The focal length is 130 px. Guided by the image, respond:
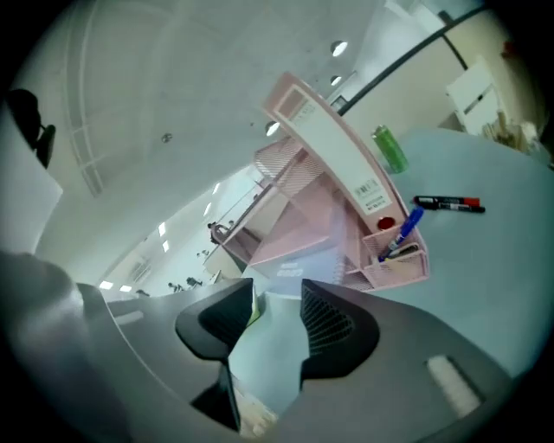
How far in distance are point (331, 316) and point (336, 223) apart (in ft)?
0.402

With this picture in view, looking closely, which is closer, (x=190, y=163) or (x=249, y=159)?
(x=190, y=163)

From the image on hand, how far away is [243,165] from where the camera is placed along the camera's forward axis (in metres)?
3.913

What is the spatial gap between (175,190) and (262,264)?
118.51 inches

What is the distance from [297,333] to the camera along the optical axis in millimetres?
230

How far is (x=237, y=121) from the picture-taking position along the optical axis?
3443 millimetres

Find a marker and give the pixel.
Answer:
(445, 206)

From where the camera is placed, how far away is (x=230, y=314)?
6.7 cm

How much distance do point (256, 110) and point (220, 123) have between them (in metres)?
1.400

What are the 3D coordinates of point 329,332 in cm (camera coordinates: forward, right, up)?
(5.7, 2.9, -6.7)

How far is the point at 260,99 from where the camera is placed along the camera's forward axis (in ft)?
10.705

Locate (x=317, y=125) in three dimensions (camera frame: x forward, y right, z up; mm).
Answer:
(130, 44, 103)

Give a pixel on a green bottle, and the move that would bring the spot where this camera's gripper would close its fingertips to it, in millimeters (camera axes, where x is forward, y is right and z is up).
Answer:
[391, 149], offset (176, 333, 244)

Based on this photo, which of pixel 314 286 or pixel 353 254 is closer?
pixel 314 286

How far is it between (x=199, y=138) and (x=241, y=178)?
2421mm

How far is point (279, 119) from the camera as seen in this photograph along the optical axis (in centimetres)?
14.0

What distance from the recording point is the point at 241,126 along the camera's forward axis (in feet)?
12.398

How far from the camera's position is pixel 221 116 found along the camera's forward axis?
2832 millimetres

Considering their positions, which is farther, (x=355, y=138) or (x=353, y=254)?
(x=353, y=254)
